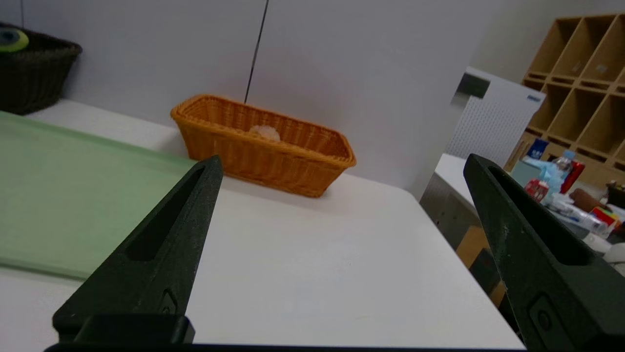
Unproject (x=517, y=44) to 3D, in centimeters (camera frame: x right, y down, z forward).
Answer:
(173.8, -114.3, 269.3)

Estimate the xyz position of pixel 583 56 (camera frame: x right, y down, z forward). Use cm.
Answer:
(221.6, -100.3, 259.1)

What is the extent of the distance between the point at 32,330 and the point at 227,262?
0.502 ft

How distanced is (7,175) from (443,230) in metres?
1.030

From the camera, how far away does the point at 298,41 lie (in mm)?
582

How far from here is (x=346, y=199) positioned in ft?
1.835

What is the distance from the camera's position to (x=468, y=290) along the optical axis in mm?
412

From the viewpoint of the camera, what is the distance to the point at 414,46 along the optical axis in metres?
0.597

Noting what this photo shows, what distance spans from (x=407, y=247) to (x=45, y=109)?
2.086 feet

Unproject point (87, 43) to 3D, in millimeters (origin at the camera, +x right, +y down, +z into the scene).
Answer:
(-412, -244, 568)

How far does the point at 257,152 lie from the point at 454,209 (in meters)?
0.747

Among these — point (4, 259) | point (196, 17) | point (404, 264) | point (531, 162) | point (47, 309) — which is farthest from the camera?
point (531, 162)

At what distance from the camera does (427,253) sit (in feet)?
1.529

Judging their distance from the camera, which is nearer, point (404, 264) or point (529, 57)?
point (404, 264)

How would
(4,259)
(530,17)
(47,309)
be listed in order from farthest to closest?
(530,17) → (4,259) → (47,309)

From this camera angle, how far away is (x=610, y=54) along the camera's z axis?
7.861ft

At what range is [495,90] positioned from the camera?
5.026 feet

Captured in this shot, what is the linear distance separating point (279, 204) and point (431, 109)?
0.388 m

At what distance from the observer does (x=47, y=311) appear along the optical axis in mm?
226

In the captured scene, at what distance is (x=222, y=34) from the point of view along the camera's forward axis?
1.880ft

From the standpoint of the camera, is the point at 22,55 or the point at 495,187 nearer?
the point at 495,187

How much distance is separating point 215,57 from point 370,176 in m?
0.394
